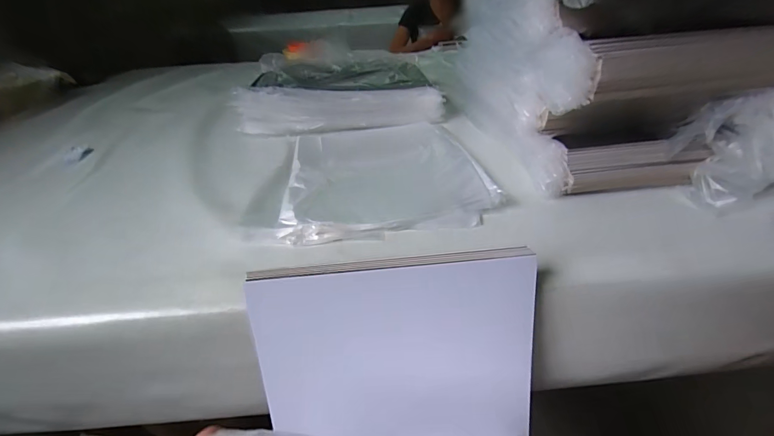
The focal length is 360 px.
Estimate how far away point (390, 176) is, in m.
0.54
